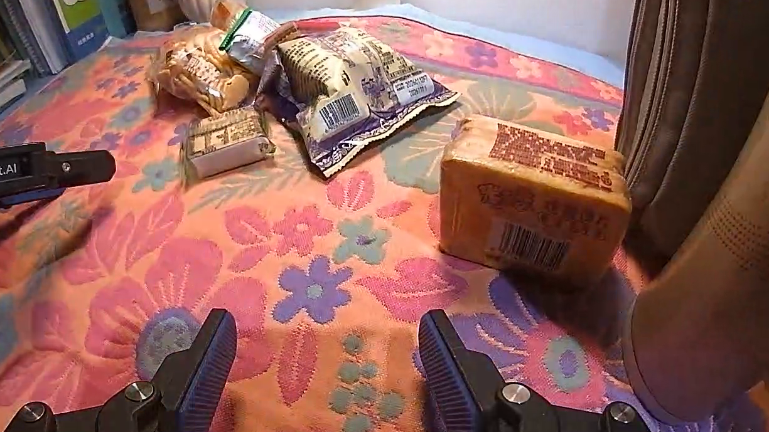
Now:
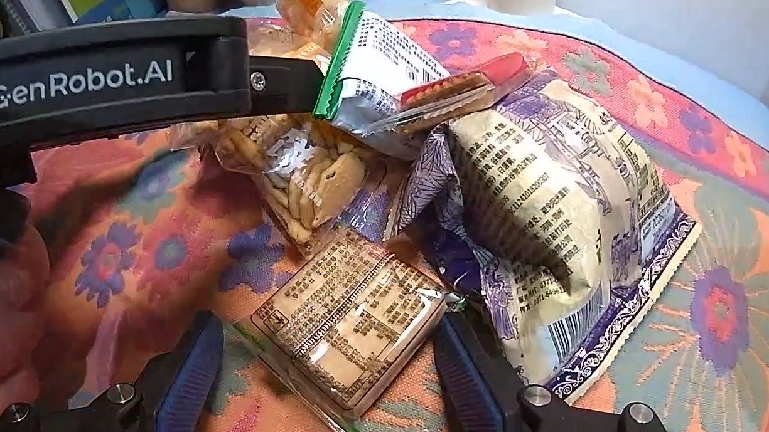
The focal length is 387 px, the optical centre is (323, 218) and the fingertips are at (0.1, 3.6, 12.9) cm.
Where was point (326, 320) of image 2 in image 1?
[214, 133]
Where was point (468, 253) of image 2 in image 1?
[295, 107]
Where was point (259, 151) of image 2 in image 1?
[194, 71]
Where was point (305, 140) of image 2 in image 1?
[214, 67]
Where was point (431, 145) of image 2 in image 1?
[270, 55]
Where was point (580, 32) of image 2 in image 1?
[396, 13]
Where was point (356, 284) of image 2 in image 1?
[231, 120]
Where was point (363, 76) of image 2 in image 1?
[244, 34]
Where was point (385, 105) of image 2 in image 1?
[254, 46]
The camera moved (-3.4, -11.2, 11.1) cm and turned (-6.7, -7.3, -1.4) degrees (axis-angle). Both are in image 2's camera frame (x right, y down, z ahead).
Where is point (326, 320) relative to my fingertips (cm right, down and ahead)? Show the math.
In image 1: (214, 133)
Lens distortion: small
With the camera's turn undone = (214, 133) rotated by (6.7, 7.3, 1.4) degrees = (266, 85)
Disparity in y = 85 - 320 = -235 px
Pixels from centre = 85 - 218 = -133 px
Depth = (focal length * move down - pixels from centre * move ahead) / disparity = (387 * (-11.2) - (-133) * 11.1) / (-235) = (-4334.4 - (-1476.3)) / (-235) = -2858.1 / (-235) = 12.2 cm
Right of the camera = (x - centre x) * depth / focal length = (326 - 323) * 12.2 / 387 = 0.1 cm
Down from the camera = (y - centre y) * depth / focal length = (320 - 218) * 12.2 / 387 = 3.2 cm
From the fingertips = (right, down, depth) - fingertips = (0.1, 3.2, 12.2) - (0.1, 3.6, 12.9) = (0.0, -0.4, -0.7) cm
Is that point where the fingertips would close? yes
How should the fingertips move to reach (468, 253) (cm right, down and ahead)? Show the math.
In image 1: (295, 107)
Lens distortion: small
With the camera's turn undone = (295, 107) rotated by (6.7, 7.3, 1.4) degrees = (348, 56)
Disparity in y = 56 - 253 = -197 px
Pixels from centre = 56 - 218 = -162 px
Depth = (focal length * move down - pixels from centre * move ahead) / disparity = (387 * (-11.2) - (-162) * 11.1) / (-197) = (-4334.4 - (-1798.2)) / (-197) = -2536.2 / (-197) = 12.9 cm
Right of the camera: about 5.1 cm
Down from the camera: about 1.2 cm
From the fingertips = (right, down, depth) - fingertips = (5.1, 1.2, 12.9) - (0.1, 3.6, 12.9) = (5.0, -2.4, 0.0) cm
Is that point where the fingertips would close? no
